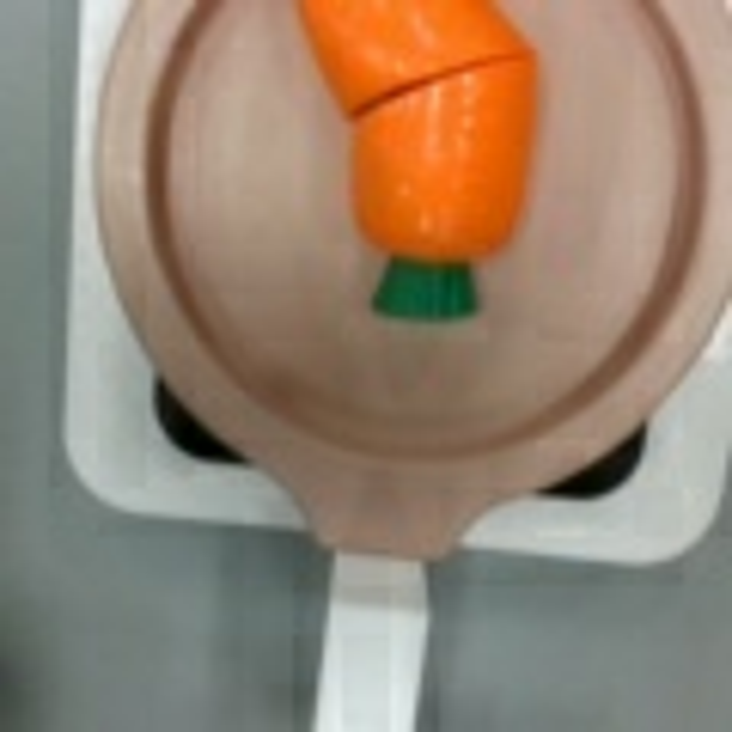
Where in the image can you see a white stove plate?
(112,442)

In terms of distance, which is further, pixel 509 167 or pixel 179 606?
pixel 179 606

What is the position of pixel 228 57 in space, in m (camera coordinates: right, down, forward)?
(-0.034, -0.068, 0.188)

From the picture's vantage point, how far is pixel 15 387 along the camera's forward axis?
0.250 meters

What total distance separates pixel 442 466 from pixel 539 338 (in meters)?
0.035

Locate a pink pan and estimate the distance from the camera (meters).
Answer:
[228,350], 0.198 meters

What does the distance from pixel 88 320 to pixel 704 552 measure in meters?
0.171

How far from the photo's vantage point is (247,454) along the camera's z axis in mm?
194

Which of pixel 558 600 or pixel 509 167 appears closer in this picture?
pixel 509 167

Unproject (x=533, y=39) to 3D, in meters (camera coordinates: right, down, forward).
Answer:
(0.028, -0.071, 0.187)

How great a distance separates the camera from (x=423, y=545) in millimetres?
197

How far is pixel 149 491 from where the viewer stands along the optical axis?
215 mm

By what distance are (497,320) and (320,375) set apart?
0.040 metres

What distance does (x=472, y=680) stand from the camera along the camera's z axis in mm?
263

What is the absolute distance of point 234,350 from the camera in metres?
0.198

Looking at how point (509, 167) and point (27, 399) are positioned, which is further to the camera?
point (27, 399)

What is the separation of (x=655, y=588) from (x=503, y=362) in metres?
0.097

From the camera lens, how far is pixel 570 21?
0.609 feet

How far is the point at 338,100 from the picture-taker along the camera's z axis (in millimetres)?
170
